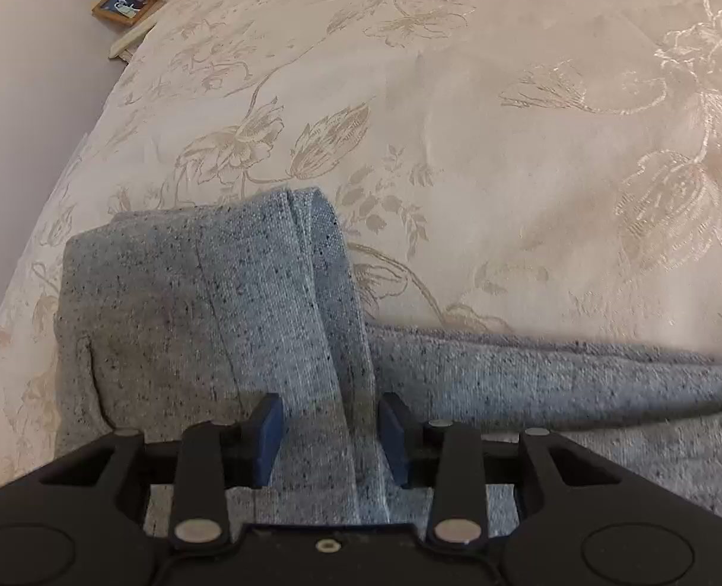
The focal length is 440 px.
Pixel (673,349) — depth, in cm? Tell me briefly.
Pixel (673,349) is at a depth of 12.6 cm.

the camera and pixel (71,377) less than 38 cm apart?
yes

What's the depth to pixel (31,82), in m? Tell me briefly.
From the viewpoint of this photo, pixel (31,82) is 0.969 m away.

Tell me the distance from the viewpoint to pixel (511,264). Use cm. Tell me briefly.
Pixel (511,264) sits 16.7 cm from the camera.

